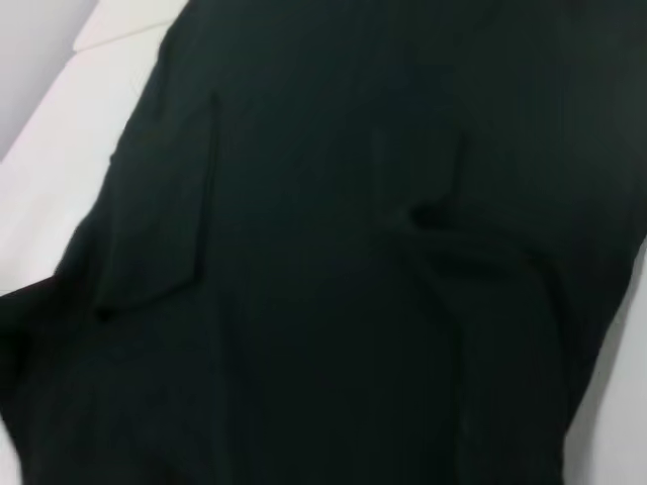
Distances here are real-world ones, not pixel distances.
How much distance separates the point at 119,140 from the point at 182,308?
0.239m

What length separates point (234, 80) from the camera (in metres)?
0.482

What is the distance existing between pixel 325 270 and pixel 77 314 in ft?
0.758

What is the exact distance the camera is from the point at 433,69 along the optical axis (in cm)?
34.6

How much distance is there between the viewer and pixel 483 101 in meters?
0.311

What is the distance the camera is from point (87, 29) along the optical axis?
2.655 ft

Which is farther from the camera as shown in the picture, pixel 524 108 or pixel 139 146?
pixel 139 146

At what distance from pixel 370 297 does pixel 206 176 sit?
0.628 ft

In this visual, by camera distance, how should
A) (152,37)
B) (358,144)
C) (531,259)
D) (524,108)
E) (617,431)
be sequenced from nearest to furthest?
1. (617,431)
2. (531,259)
3. (524,108)
4. (358,144)
5. (152,37)

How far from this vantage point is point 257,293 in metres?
0.343

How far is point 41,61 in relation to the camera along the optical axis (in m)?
0.839

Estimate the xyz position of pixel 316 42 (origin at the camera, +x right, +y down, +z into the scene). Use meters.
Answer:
(-0.009, -0.142, 0.434)

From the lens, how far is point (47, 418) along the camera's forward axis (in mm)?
413

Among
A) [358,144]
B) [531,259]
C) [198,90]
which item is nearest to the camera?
[531,259]

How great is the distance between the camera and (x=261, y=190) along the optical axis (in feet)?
1.271

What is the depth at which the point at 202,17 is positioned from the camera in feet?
1.904

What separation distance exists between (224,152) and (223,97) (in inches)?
2.58

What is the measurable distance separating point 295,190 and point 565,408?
19.8 centimetres

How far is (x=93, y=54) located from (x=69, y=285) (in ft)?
1.241

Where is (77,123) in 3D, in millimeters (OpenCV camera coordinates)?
(-269, -128, 659)

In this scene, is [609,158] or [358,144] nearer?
[609,158]

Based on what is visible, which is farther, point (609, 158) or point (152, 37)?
point (152, 37)

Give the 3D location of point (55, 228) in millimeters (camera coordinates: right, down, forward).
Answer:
(-248, -14, 558)
